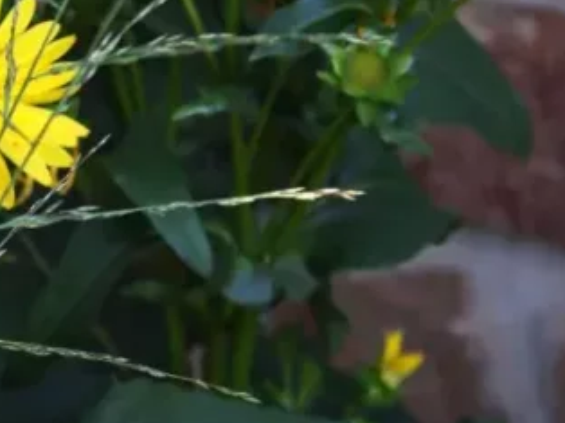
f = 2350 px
Depth-wise, the broad dark green leaf near (161, 189) or the spot at pixel (447, 314): which comes first?
Answer: the broad dark green leaf near (161, 189)
Depth-wise, the spot at pixel (159, 269) or the spot at pixel (542, 292): which comes first?
Answer: the spot at pixel (159, 269)
So how far away from us is the spot at pixel (54, 404) in this picture?
Answer: 90.5 centimetres
Please determine how far apart the spot at pixel (447, 314) and the broad dark green leaf near (161, 189) are.
Answer: 41.8 centimetres
